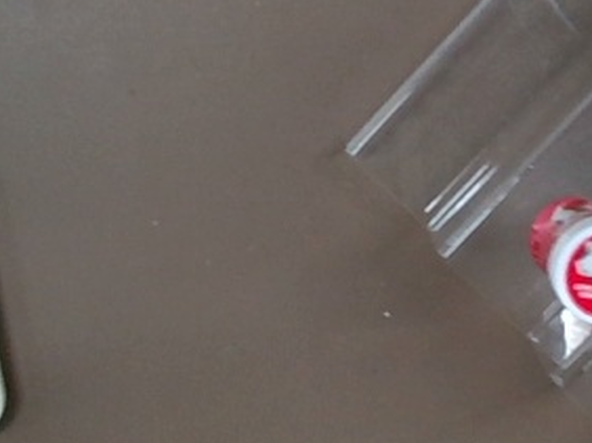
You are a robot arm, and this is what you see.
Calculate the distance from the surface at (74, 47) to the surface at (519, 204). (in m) Approximately 0.316 m
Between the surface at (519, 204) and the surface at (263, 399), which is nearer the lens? The surface at (519, 204)
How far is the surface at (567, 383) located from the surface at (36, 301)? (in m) Approximately 0.378 m
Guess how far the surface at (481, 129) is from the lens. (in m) Approximately 0.548 m
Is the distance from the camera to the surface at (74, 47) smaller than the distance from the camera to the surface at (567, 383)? No
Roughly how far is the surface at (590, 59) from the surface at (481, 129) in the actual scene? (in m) Approximately 0.088 m
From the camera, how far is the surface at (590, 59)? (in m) Approximately 0.529 m
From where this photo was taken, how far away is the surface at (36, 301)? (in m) Approximately 0.606 m
